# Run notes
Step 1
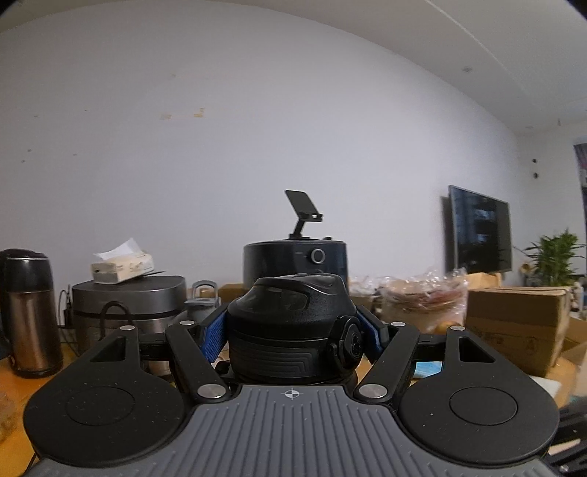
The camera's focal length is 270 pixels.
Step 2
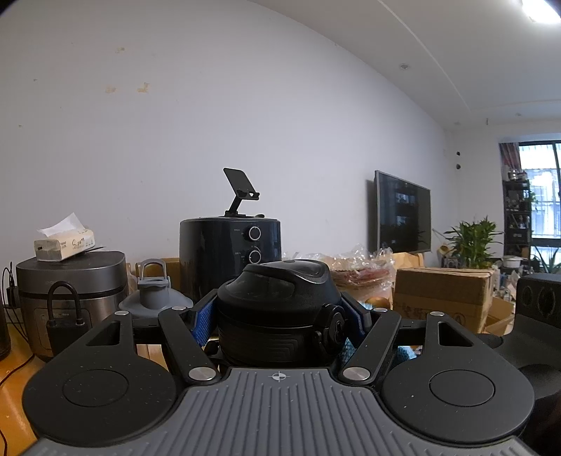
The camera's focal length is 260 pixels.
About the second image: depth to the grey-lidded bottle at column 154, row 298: 247 mm.
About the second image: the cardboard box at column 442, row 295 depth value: 489 mm.
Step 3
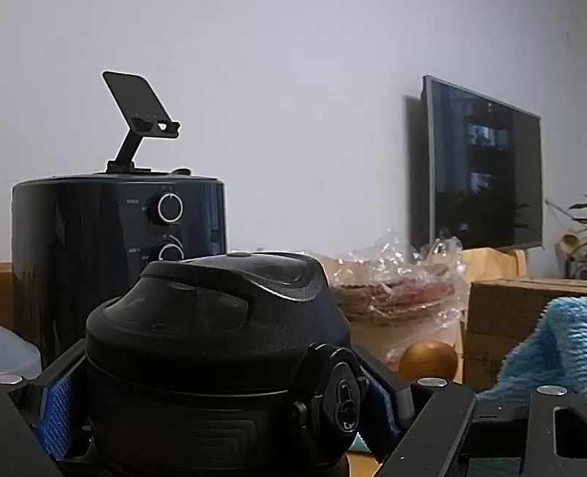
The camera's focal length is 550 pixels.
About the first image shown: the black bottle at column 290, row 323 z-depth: 103 mm.
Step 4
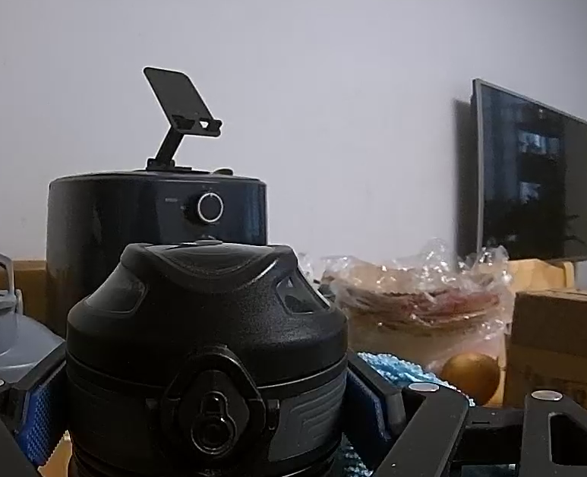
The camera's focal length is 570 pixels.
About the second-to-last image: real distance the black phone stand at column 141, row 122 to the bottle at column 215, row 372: 558 mm.
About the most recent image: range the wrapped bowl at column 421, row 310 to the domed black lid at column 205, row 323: 637 mm.
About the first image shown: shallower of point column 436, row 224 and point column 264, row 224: Point column 264, row 224.
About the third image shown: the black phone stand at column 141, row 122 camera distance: 612 mm.
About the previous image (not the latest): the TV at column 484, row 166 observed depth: 1871 mm.
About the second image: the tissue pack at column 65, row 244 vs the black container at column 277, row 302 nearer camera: The black container.
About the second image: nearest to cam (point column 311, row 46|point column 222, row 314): Point column 222, row 314.
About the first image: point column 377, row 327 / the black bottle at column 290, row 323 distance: 37 mm.
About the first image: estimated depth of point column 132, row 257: 502 mm.
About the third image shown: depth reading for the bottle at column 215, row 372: 103 mm.
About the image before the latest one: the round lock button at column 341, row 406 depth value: 111 mm.
